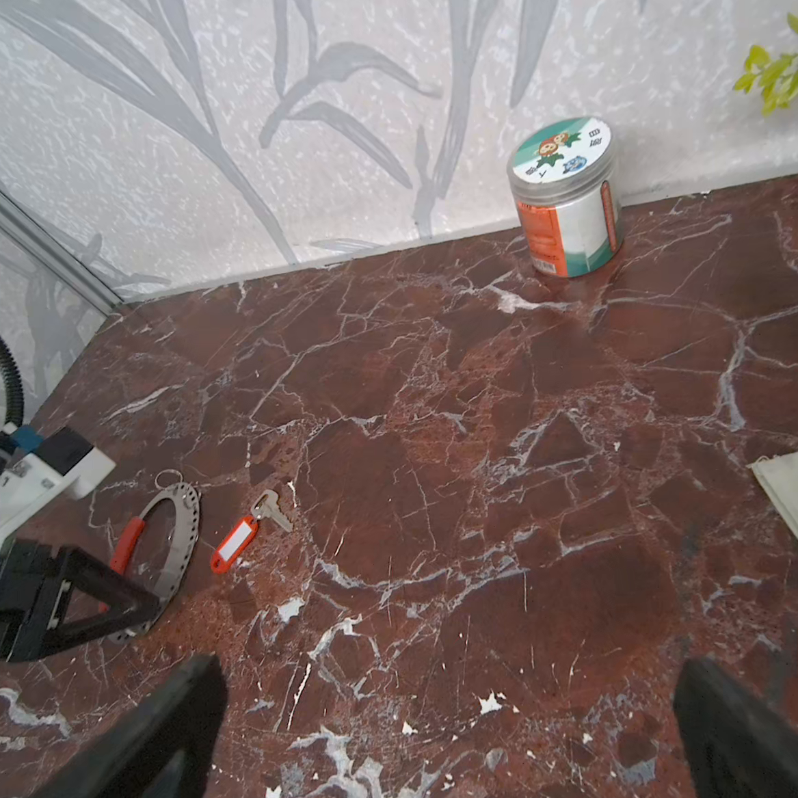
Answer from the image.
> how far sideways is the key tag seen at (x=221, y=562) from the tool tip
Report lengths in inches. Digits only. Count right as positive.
-7.0
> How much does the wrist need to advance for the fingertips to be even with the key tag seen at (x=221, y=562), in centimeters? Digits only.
22.5
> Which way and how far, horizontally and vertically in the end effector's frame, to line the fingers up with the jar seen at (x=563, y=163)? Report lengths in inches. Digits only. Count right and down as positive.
3.7, -3.5
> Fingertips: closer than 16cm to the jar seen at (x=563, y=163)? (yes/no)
No
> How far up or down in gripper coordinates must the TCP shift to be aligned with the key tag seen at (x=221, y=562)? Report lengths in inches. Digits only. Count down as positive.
7.2
